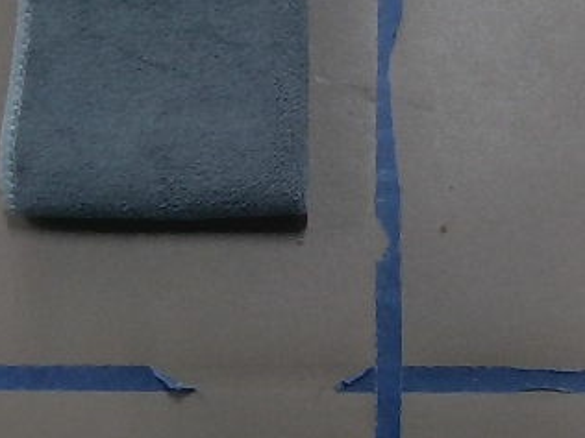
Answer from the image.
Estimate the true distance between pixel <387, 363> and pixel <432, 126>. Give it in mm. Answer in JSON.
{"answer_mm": 94}
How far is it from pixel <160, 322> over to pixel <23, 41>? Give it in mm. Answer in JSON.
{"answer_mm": 124}
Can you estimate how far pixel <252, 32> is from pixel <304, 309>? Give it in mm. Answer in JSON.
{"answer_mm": 108}
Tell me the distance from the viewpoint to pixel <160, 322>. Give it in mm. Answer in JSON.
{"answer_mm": 329}
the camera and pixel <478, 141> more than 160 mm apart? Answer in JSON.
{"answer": true}
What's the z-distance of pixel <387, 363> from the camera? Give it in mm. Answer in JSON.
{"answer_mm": 318}
